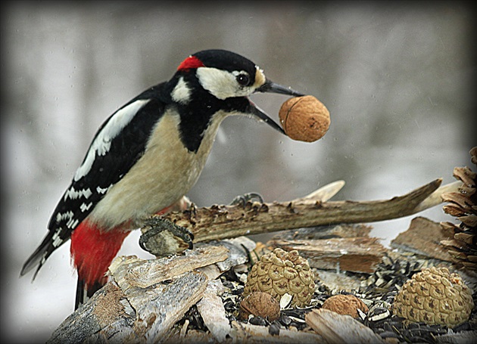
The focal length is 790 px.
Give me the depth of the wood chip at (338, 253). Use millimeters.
523 millimeters

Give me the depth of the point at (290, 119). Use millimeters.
511 millimeters

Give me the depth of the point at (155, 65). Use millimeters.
587 millimeters

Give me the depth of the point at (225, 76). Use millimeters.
508 millimeters

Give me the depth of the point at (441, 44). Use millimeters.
599 millimeters

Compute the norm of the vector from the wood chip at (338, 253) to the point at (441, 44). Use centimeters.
19.0 centimeters

